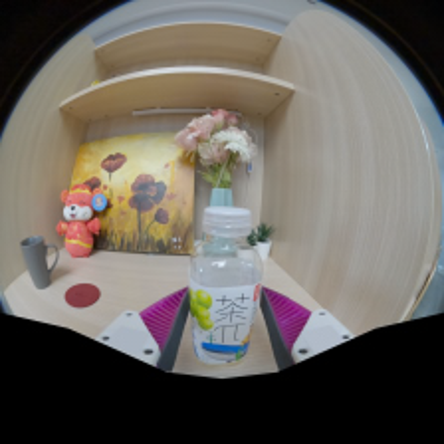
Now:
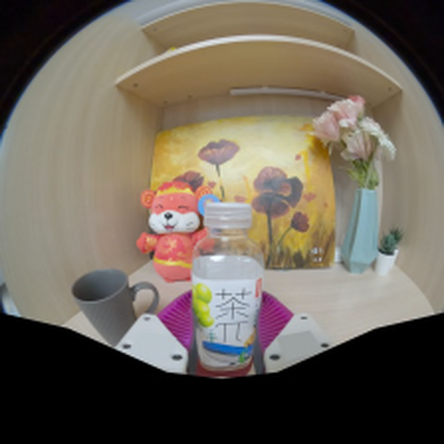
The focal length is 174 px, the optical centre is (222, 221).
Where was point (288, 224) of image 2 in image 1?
[152, 218]
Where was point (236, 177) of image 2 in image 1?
[121, 181]
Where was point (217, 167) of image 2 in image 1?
[109, 174]
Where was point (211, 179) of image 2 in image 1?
[105, 183]
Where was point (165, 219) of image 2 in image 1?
[71, 210]
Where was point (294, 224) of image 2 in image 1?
[157, 218]
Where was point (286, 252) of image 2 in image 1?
[151, 240]
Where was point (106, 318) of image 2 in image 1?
[32, 257]
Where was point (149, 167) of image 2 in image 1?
[71, 172]
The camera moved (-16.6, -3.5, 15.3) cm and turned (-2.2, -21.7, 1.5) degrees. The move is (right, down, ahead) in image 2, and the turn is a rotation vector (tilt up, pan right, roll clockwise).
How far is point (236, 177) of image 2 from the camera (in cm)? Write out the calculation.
Match in image 1: (121, 181)
Lens distortion: too large to triangulate
Depth ≈ 41.3 cm
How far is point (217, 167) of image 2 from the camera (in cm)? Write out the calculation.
Match in image 1: (109, 174)
Lens distortion: too large to triangulate
Depth ≈ 42.6 cm
